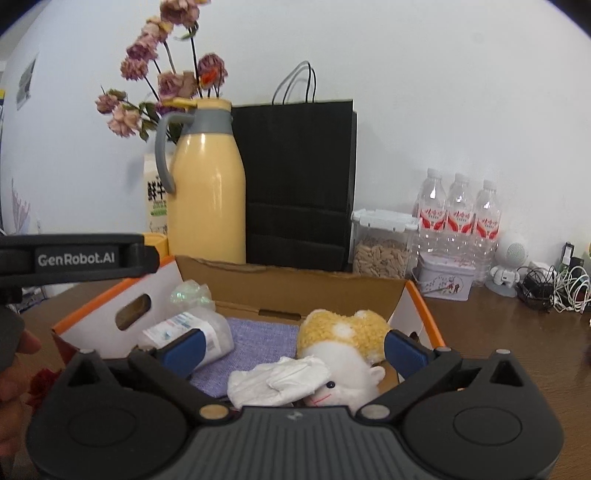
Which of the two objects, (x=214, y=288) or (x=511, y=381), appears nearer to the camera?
(x=511, y=381)

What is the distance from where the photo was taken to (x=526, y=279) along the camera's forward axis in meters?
0.449

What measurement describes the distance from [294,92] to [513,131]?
0.503m

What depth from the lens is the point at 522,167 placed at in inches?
16.63

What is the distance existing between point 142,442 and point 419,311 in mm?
271

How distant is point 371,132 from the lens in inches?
20.11

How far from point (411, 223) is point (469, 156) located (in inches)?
9.46

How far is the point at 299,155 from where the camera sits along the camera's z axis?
46.7 cm

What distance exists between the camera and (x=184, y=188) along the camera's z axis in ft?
1.252

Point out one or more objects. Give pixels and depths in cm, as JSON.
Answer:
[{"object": "crumpled white tissue", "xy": [279, 380], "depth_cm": 15.6}, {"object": "plush toy", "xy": [345, 342], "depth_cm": 23.3}, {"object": "purple cloth", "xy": [259, 336], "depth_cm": 31.1}]

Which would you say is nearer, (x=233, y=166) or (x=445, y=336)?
(x=445, y=336)

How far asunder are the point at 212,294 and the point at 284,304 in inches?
4.21

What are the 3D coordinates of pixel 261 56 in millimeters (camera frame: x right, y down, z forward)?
(-82, -499, 509)

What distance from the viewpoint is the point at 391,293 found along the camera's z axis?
13.06 inches

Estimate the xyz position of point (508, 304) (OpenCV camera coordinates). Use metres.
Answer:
(0.418, 0.074, 0.420)

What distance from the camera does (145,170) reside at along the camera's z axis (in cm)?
47.5

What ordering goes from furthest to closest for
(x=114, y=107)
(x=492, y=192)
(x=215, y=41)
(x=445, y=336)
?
(x=215, y=41) → (x=114, y=107) → (x=492, y=192) → (x=445, y=336)

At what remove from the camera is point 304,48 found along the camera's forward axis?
0.479 m
